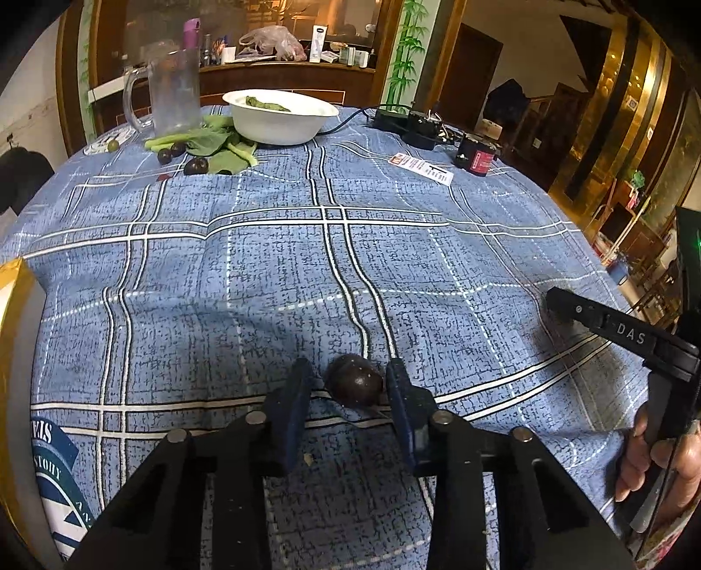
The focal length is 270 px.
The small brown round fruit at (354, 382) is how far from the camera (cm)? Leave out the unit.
10.7
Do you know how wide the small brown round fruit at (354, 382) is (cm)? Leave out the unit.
2.5
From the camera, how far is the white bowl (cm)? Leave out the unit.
24.5
